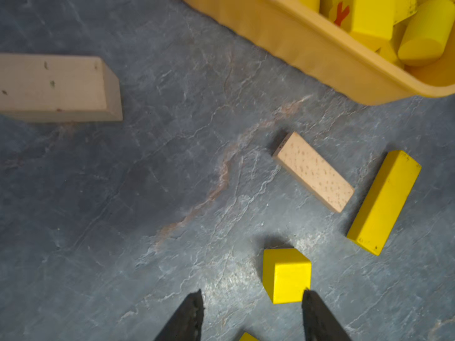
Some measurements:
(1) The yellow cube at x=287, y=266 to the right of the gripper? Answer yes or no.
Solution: Yes
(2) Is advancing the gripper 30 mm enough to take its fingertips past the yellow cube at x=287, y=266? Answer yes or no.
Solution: No
